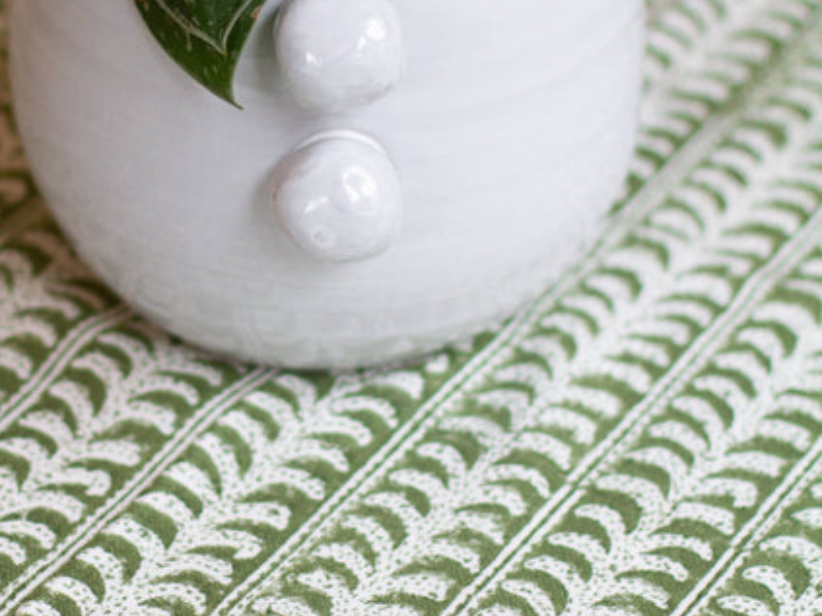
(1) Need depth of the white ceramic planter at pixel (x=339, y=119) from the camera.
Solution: 26.9 inches
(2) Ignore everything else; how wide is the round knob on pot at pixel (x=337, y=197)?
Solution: 1.2 inches
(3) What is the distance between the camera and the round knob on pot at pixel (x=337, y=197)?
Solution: 26.5 inches
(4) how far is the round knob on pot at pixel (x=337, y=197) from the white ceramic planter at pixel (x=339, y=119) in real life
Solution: 0.8 inches
